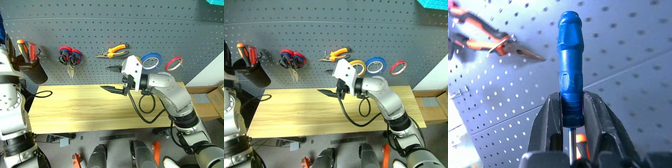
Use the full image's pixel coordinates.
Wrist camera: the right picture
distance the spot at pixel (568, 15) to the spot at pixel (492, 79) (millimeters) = 234
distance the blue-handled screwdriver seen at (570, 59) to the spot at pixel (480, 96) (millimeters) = 277
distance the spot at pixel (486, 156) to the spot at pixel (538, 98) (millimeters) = 230
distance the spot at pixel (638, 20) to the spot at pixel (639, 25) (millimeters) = 6
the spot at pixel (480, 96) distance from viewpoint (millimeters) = 303
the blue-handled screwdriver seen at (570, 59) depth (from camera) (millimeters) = 98
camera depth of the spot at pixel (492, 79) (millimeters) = 280
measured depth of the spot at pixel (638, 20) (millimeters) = 165
